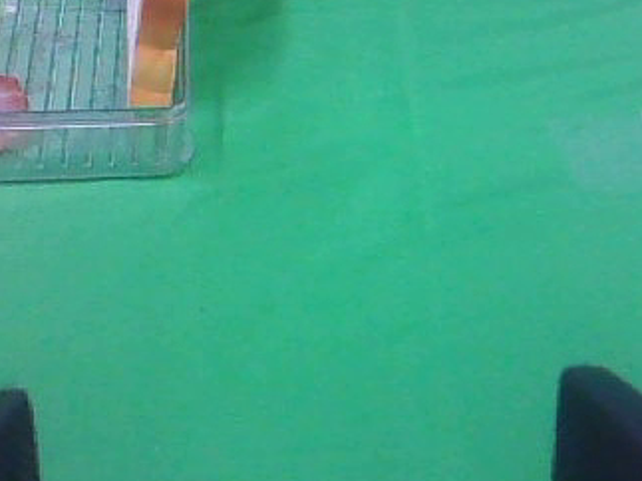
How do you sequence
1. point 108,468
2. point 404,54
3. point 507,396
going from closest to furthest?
point 108,468, point 507,396, point 404,54

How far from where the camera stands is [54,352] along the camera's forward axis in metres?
0.41

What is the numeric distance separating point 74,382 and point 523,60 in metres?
0.28

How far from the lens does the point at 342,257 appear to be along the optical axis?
17.37 inches

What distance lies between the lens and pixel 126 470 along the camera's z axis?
0.38m

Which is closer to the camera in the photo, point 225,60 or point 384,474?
point 384,474

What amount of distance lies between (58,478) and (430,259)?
181 millimetres

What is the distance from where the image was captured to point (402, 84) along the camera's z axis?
50.6 cm

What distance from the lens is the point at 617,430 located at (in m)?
0.10

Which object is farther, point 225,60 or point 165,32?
point 225,60

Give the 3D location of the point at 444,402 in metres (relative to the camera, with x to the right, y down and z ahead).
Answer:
(0.049, 0.064, 0.402)

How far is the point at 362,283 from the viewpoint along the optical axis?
433 millimetres

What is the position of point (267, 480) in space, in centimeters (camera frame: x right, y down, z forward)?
(-2.0, 9.0, 37.9)

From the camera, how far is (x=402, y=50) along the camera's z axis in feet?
1.71

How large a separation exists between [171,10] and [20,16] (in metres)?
0.13

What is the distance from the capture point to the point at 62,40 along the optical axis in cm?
51.3

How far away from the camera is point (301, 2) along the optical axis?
1.772ft

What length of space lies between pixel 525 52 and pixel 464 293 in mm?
159

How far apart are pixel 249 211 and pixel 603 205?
164mm

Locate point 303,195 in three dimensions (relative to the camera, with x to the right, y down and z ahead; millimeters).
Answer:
(-8, -21, 460)

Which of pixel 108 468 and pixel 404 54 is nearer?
pixel 108 468

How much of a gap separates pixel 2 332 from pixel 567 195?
26.0 cm

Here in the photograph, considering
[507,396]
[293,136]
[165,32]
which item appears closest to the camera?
[507,396]
